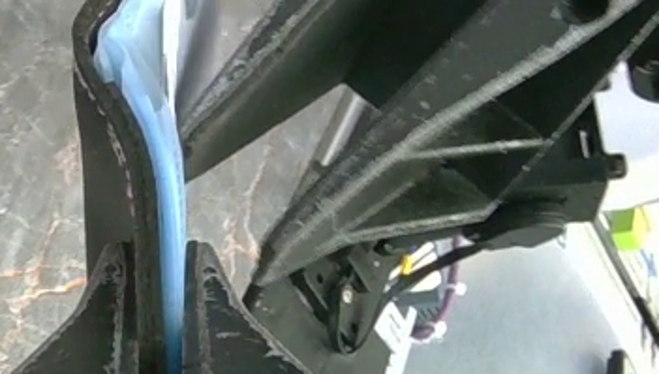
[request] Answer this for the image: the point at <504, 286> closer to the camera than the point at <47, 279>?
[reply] no
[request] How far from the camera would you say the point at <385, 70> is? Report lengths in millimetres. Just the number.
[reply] 220
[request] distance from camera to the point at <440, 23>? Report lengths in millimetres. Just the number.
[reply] 206
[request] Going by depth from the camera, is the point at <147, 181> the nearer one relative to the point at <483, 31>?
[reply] yes
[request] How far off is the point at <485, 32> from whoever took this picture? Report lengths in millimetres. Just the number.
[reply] 164
